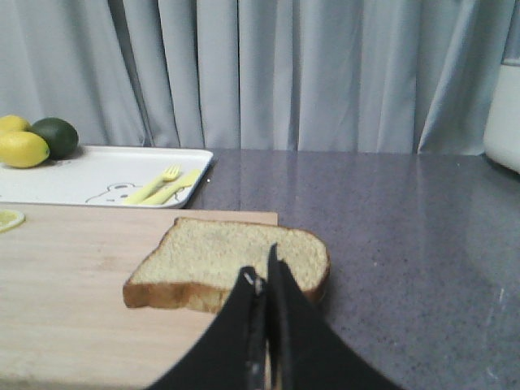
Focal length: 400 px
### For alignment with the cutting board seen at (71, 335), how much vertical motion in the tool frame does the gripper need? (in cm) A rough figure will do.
Offset is 11 cm down.

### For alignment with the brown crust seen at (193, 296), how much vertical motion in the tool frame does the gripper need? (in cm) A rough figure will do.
Offset is 10 cm down.

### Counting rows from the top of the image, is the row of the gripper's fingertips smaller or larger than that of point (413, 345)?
The row number is smaller for the gripper's fingertips.

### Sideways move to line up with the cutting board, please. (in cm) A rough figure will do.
12 cm to the left to line up with the cutting board.

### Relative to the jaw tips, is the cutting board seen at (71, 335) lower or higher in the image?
The cutting board seen at (71, 335) is lower in the image.

